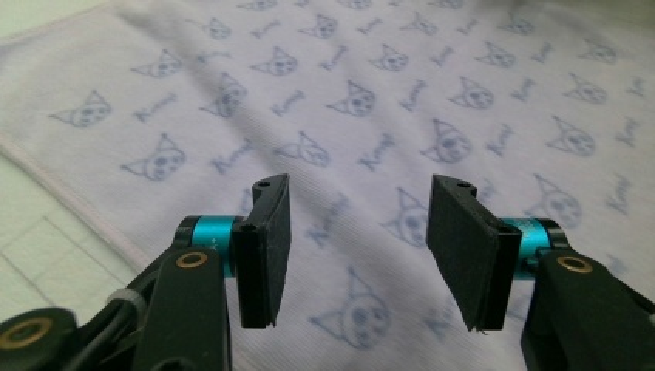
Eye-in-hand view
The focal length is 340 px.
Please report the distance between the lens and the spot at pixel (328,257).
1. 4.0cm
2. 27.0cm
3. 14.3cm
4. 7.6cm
3
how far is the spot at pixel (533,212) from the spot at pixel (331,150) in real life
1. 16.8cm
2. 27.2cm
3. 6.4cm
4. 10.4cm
4
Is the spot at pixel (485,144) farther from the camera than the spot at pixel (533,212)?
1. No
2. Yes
2
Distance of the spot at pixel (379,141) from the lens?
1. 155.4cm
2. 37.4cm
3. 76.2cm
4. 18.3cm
4
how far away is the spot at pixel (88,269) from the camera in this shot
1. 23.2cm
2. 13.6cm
2
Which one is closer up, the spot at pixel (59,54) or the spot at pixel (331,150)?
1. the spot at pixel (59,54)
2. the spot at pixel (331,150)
2
